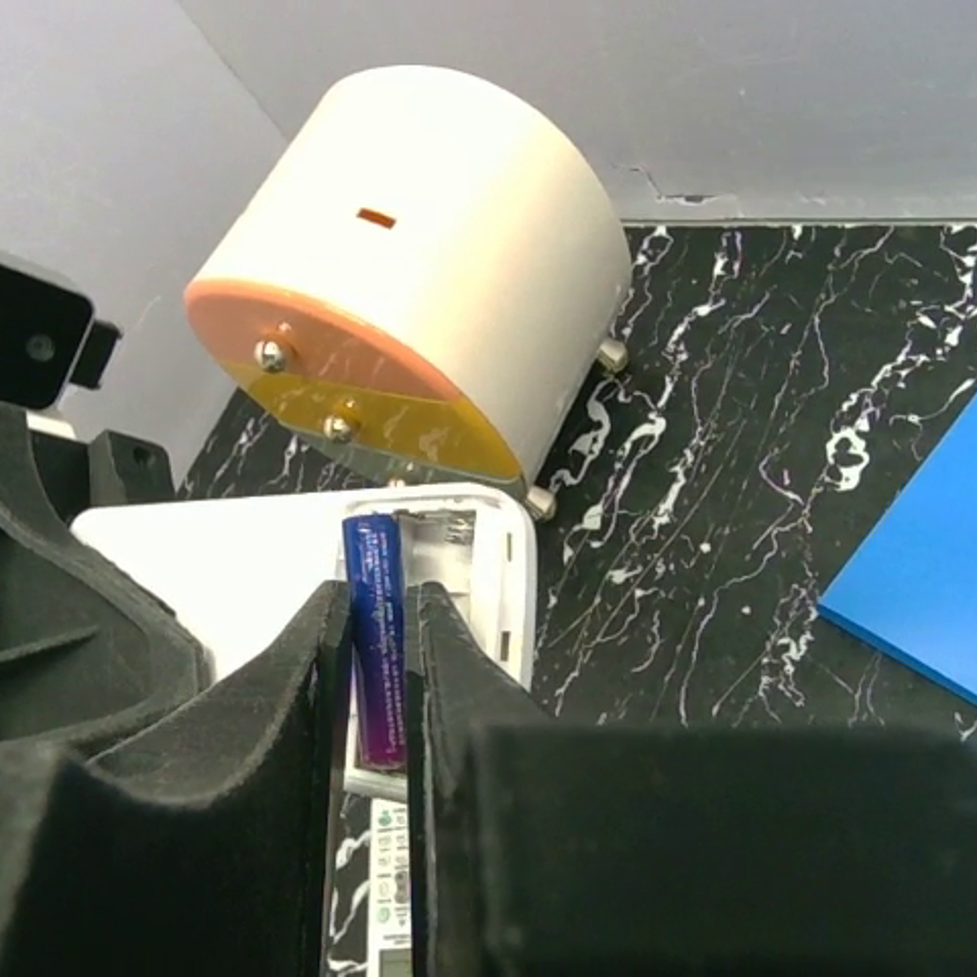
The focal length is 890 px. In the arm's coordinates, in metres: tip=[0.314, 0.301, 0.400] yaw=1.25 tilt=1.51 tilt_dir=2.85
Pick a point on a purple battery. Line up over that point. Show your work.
Purple battery: pixel (373, 621)
Spot straight below the gripper: (376, 601)
Error right in the picture ≈ 0.002 m
Error up in the picture ≈ -0.005 m
Picture right, in the arm's axes = (cos(yaw), sin(yaw)) = (cos(1.25), sin(1.25)) = (0.315, 0.949)
Picture up, in the arm's axes = (-sin(yaw), cos(yaw)) = (-0.949, 0.315)
Move = error right * picture right + error up * picture up = 0.002 * (0.315, 0.949) + (-0.005) * (-0.949, 0.315) = (0.005, 0.000) m
New position = tip + move = (0.314, 0.301) + (0.005, 0.000) = (0.319, 0.301) m
Distance to move = sqrt(0.005^2 + 0.000^2) = 0.005 m
Lined up to begin with (within 0.02 m)? 0.005 < 0.02, so yes
